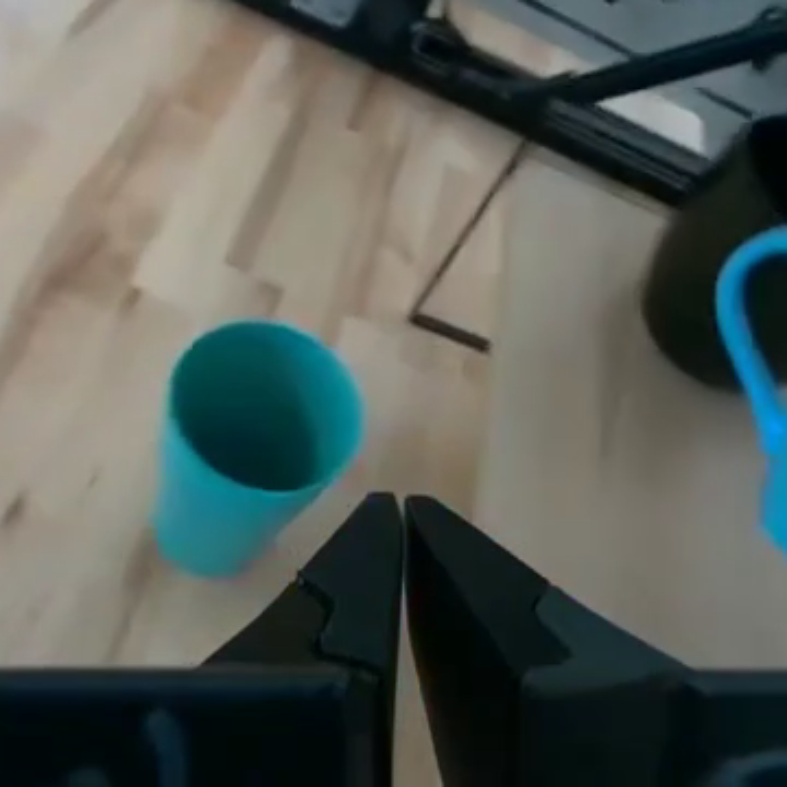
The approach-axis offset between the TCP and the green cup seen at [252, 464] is two hundred thirty-four millimetres.
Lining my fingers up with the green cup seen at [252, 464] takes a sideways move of fifty-five millimetres to the left.
